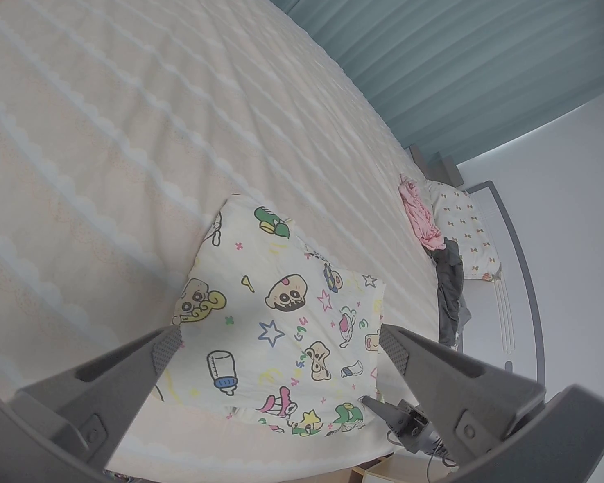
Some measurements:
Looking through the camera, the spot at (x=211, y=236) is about 20 cm away.
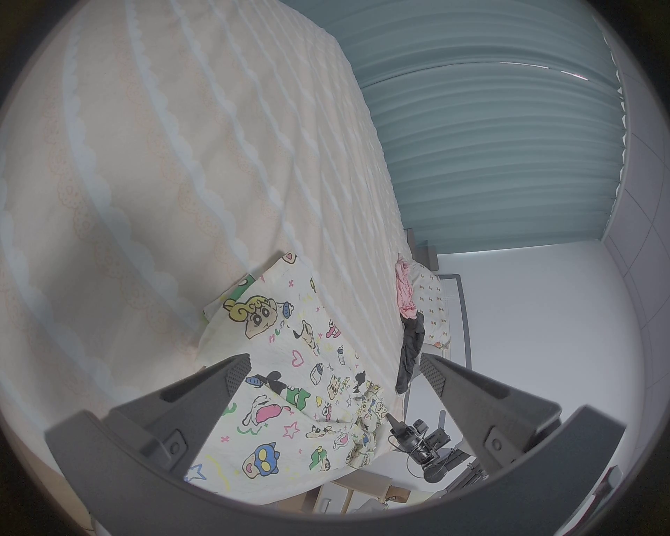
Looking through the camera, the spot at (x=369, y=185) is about 60 cm away.
